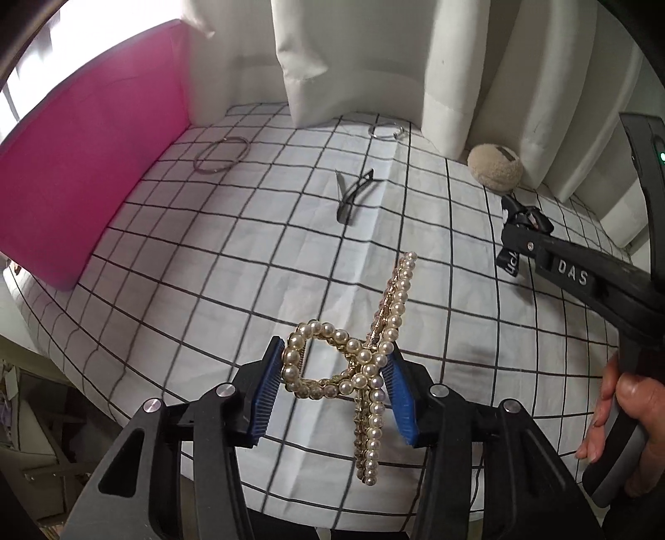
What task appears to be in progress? Small accessories appear to be being picked up or sorted with hand-held grippers.
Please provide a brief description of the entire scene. A surface covered with a white cloth bearing a dark grid pattern holds several small items, including a pearl-studded accessory, ring-shaped objects and a beige round object. A bright pink container stands at the left, and pale curtains hang behind the surface. Black gripper jaws with blue pads are in the foreground, while a hand holds another black gripper device at the right.
Could you estimate how far the beige fuzzy round pouch at pixel <495, 166> is from the camera? about 21.3 cm
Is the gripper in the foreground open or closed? Partly open, around the pearl-studded accessory.
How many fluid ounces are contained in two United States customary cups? Two United States customary cups contain 16 United States fluid ounces.
